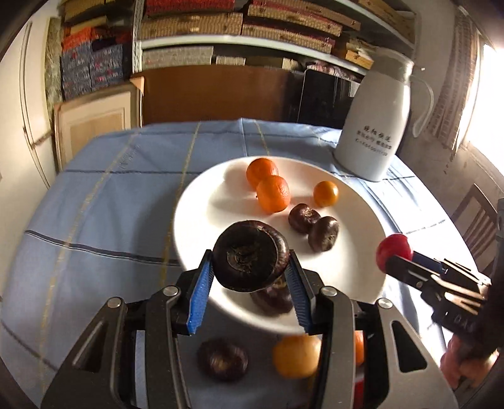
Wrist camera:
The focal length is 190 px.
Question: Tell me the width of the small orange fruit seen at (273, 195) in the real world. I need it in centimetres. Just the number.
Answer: 4.0

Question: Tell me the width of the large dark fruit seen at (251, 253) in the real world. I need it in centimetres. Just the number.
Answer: 4.4

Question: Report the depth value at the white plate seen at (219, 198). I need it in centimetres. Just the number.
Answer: 25.6

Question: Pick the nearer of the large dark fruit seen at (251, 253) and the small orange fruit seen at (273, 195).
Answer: large dark fruit

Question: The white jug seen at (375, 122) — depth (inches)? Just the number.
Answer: 11.7

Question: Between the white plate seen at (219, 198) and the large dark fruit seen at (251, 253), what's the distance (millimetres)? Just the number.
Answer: 159

